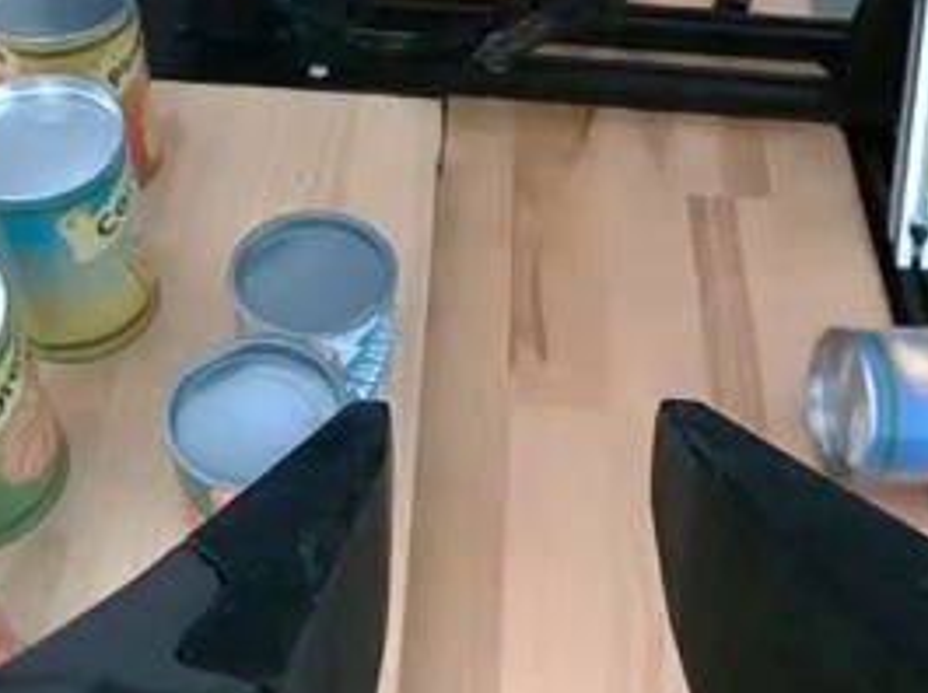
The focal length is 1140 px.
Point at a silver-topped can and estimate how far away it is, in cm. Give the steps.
Location: (33, 141)
Opposite edges: (8, 81), (126, 343)
Size in pixels = √((126 − 8)² + (343 − 81)²) = 287 px
Physical size ≈ 11.4 cm
Depth = focal length × physical size / size in pixels = 1140 × 11.4 / 287 = 45.3 cm
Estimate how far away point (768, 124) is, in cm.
65.2
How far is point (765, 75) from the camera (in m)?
0.659
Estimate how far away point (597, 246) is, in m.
0.583
